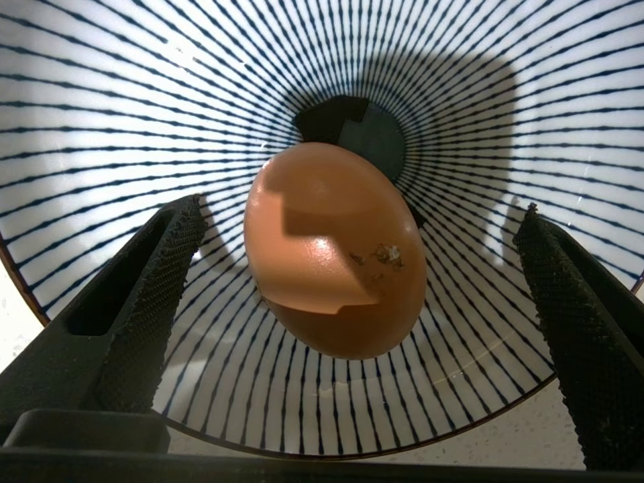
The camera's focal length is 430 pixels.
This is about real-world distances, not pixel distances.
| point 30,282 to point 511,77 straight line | 5.6 inches |
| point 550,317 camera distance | 4.1 inches |
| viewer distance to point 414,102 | 5.0 inches |
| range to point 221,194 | 5.0 inches |
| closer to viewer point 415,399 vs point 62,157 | point 62,157 |
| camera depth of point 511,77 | 5.1 inches |
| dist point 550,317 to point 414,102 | 2.7 inches |
